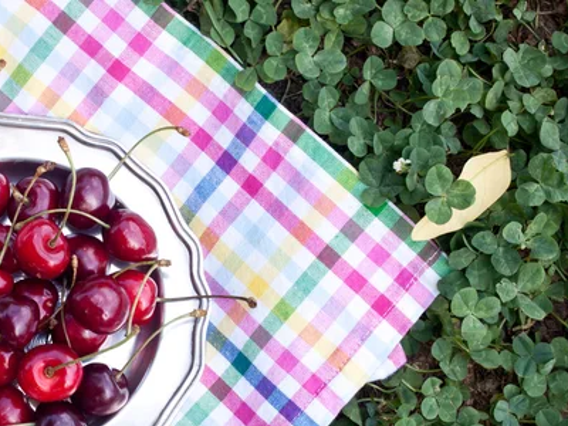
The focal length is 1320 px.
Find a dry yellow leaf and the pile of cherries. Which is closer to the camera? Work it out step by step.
Dry yellow leaf: pixel (486, 193), depth ≈ 58.8 cm
Pile of cherries: pixel (13, 308), depth ≈ 52.2 cm
Depths: 52.2 < 58.8
Closer: pile of cherries
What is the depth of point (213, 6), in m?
0.588
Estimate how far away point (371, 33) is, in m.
0.591
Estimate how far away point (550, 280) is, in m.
0.598
